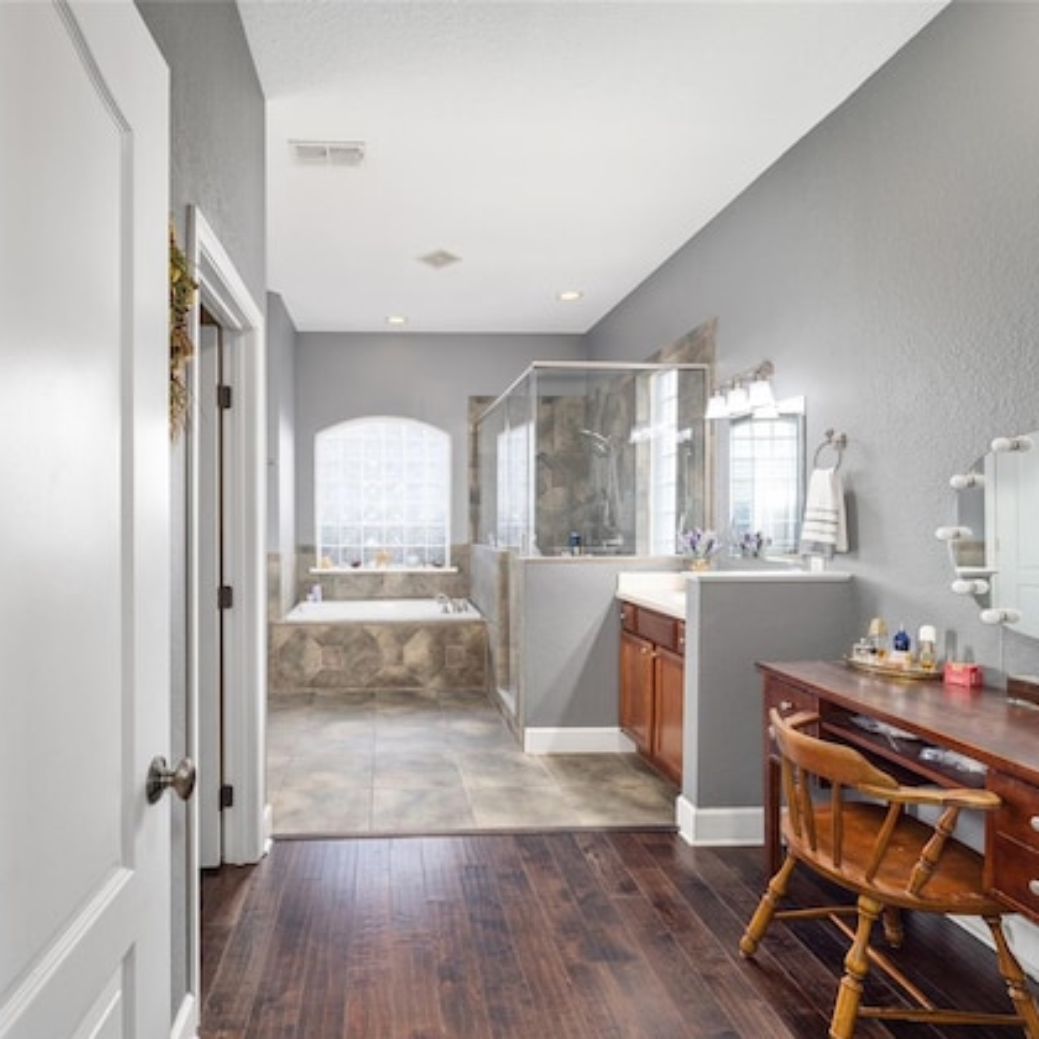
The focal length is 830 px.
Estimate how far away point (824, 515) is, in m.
3.09
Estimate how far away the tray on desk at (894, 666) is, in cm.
252.9
